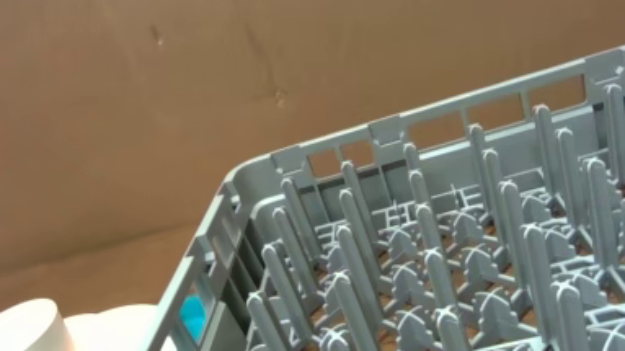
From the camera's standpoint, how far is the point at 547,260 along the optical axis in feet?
0.909

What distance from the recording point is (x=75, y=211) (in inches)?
28.24

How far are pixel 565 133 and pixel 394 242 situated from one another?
0.505 feet

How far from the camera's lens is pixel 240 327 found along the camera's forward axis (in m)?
0.399

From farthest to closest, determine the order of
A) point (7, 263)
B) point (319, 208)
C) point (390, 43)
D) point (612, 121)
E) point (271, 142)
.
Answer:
1. point (7, 263)
2. point (271, 142)
3. point (390, 43)
4. point (319, 208)
5. point (612, 121)

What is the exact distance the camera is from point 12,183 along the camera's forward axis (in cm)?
71.3

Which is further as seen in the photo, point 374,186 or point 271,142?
point 271,142

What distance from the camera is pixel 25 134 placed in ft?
2.215

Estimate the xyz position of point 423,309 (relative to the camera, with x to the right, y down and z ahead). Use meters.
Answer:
(0.076, 0.092, 0.358)

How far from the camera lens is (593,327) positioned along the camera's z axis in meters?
0.296

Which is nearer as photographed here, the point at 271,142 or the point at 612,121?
the point at 612,121

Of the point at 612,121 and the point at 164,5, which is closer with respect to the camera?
the point at 612,121

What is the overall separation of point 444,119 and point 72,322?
1.237ft

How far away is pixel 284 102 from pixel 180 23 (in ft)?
0.458

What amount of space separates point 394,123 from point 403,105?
12.0cm

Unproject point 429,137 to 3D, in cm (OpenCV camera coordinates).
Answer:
(11.1, -3.5, 50.1)

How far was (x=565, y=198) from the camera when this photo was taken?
0.393 metres

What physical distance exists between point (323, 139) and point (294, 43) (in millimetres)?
147

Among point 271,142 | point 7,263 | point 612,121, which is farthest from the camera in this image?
point 7,263

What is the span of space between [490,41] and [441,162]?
0.518 feet

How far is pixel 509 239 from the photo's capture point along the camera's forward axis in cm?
33.4

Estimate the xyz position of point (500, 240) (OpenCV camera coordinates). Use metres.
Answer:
(0.142, 0.049, 0.396)

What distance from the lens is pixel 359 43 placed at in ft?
1.852
